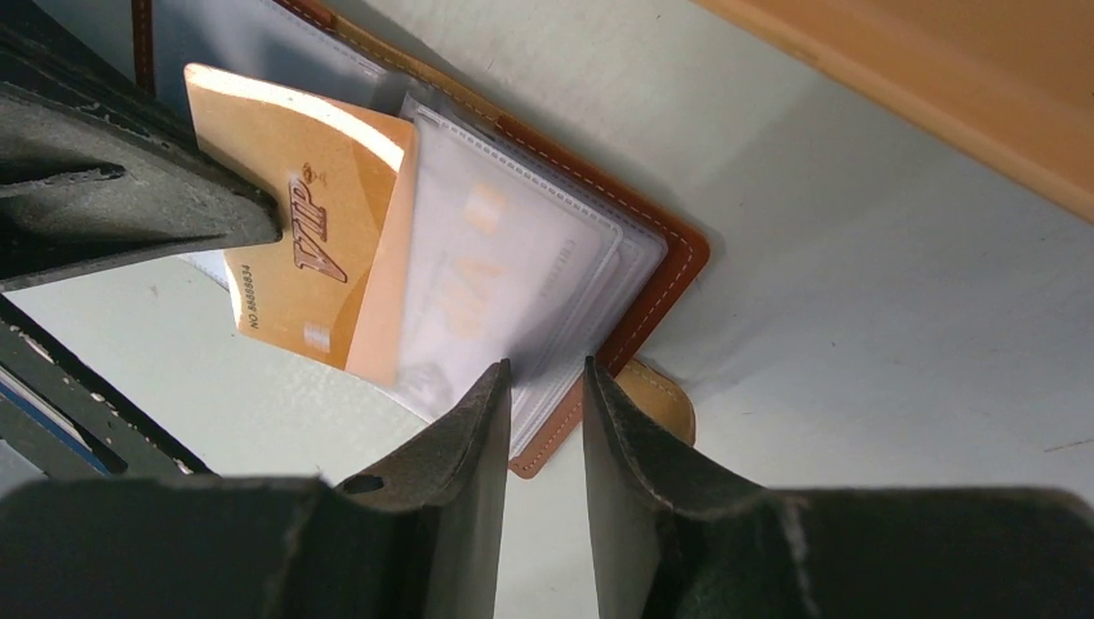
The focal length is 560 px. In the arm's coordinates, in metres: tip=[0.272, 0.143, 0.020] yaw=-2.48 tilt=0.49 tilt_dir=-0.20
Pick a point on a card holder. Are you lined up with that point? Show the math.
Card holder: pixel (355, 63)
Where the gripper would land: (545, 372)
Gap right in the image ≈ -0.046 m
Gap up in the image ≈ 0.075 m
Image right, in the arm's axes = (cos(yaw), sin(yaw)) = (cos(-2.48), sin(-2.48)) = (-0.789, -0.614)
Image up, in the arm's axes = (-sin(yaw), cos(yaw)) = (0.614, -0.789)
Move = gap right × image right + gap up × image up = -0.046 × (-0.789, -0.614) + 0.075 × (0.614, -0.789) = (0.082, -0.031) m
Goal = tip + move = (0.272, 0.143) + (0.082, -0.031) = (0.354, 0.112) m
Length of the move = √(0.082² + (-0.031)²) = 0.088 m
Lined up (within 0.02 m)? 0.088 ≥ 0.02, so no
